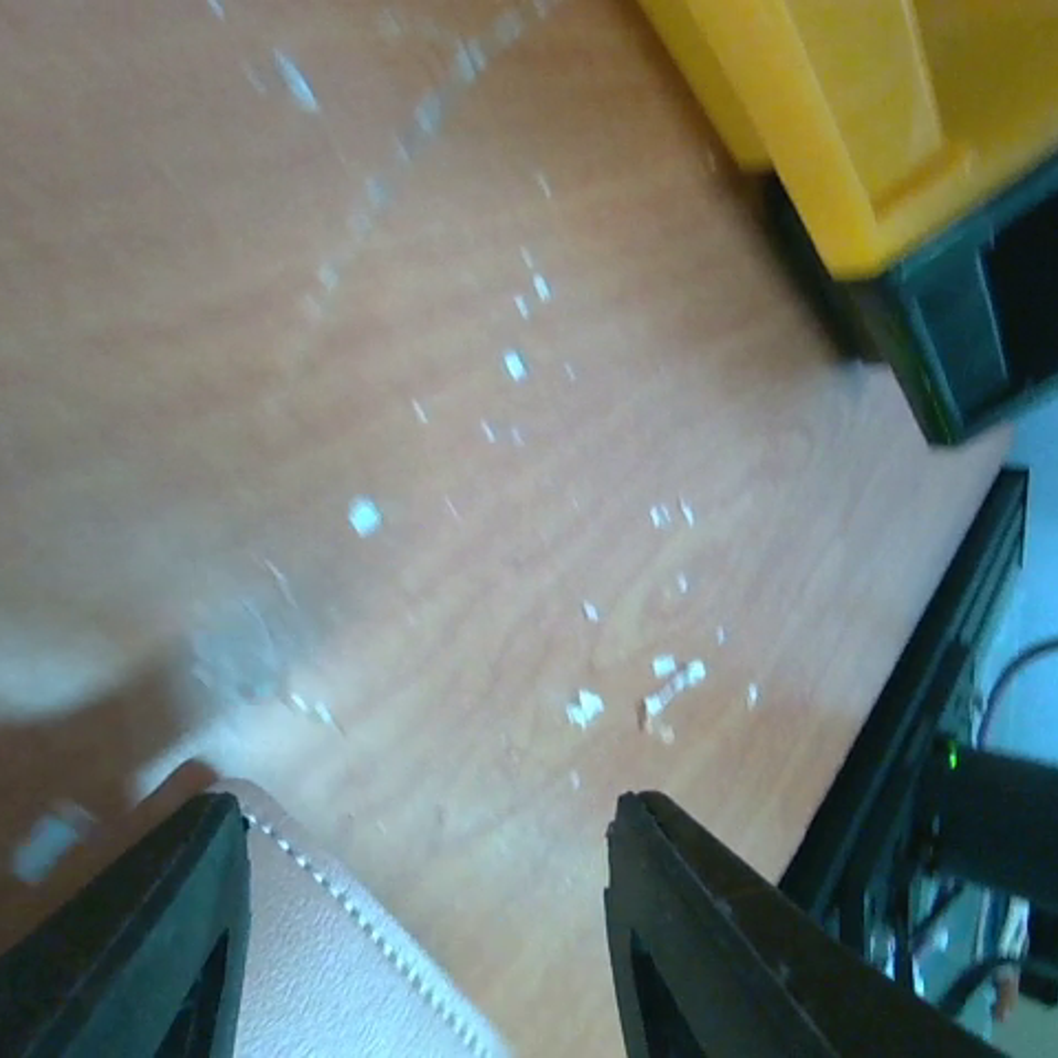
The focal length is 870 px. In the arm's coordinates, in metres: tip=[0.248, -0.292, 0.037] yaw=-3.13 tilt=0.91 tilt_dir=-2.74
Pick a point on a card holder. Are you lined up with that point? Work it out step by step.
Card holder: at (320, 970)
Where the gripper would land if it went straight down: (279, 788)
Gap right in the picture ≈ 0.000 m
Gap up in the picture ≈ -0.022 m
Picture right, in the arm's axes = (cos(yaw), sin(yaw)) = (cos(-3.13), sin(-3.13)) = (-1.000, -0.012)
Picture up, in the arm's axes = (-sin(yaw), cos(yaw)) = (0.012, -1.000)
Move = gap right * picture right + gap up * picture up = 0.000 * (-1.000, -0.012) + (-0.022) * (0.012, -1.000) = (0.000, 0.022) m
New position = tip + move = (0.248, -0.292) + (0.000, 0.022) = (0.248, -0.270) m
Distance to move = sqrt(0.000^2 + 0.022^2) = 0.022 m
Lined up (within 0.02 m)? 0.022 >= 0.02, so no
